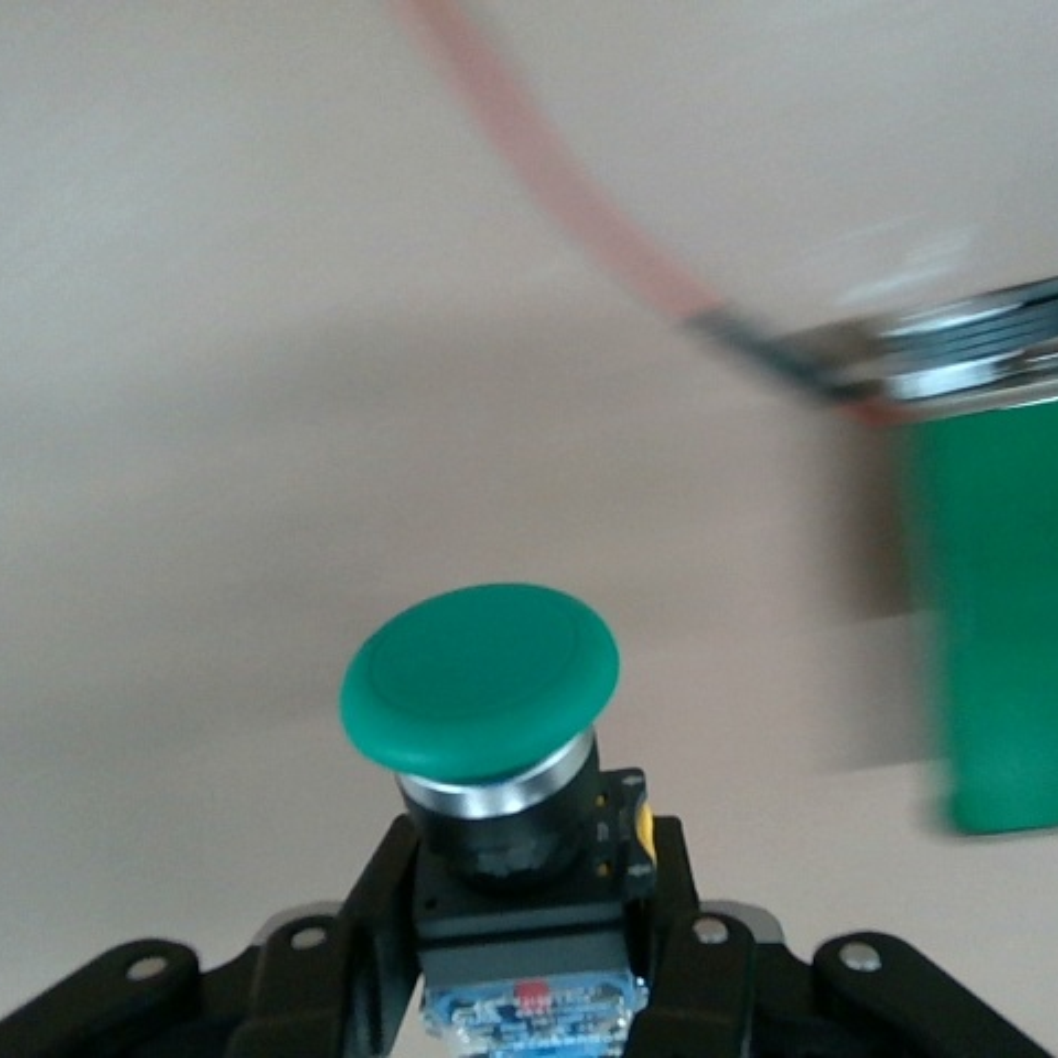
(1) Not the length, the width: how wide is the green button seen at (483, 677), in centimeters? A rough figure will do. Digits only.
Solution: 4
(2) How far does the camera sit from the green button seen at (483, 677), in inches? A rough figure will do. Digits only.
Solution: 5
